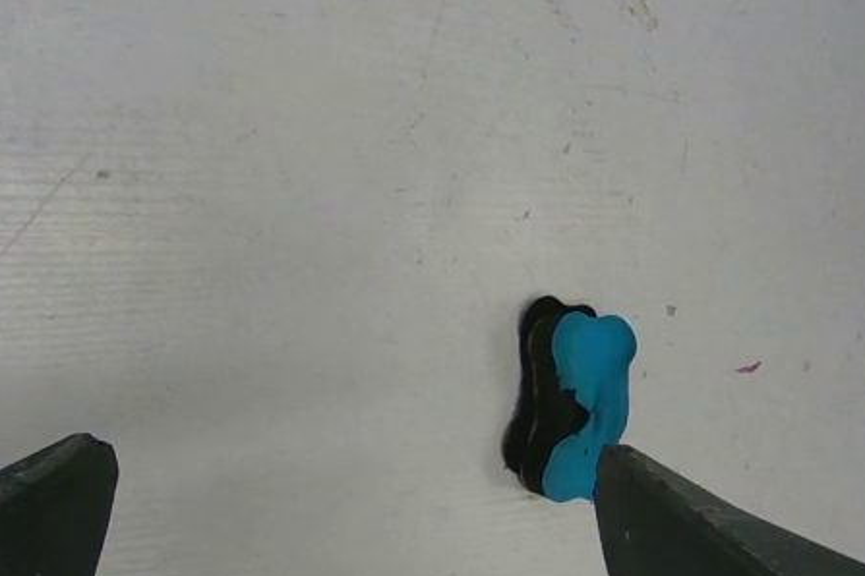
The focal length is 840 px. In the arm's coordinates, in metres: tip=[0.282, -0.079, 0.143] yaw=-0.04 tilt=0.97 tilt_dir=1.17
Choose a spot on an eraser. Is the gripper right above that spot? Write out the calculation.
Eraser: at (573, 403)
Spot straight below the gripper: (171, 414)
Gap right in the image ~ 0.145 m
Gap up in the image ~ 0.002 m
Image right, in the arm's axes = (cos(yaw), sin(yaw)) = (cos(-0.04), sin(-0.04)) = (0.999, -0.040)
Image up, in the arm's axes = (-sin(yaw), cos(yaw)) = (0.040, 0.999)
Move = gap right * image right + gap up * image up = 0.145 * (0.999, -0.040) + 0.002 * (0.040, 0.999) = (0.145, -0.004) m
New position = tip + move = (0.282, -0.079) + (0.145, -0.004) = (0.427, -0.083) m
Distance to move = sqrt(0.145**2 + (-0.004)**2) = 0.145 m
Lined up (within 0.02 m)? 0.145 >= 0.02, so no
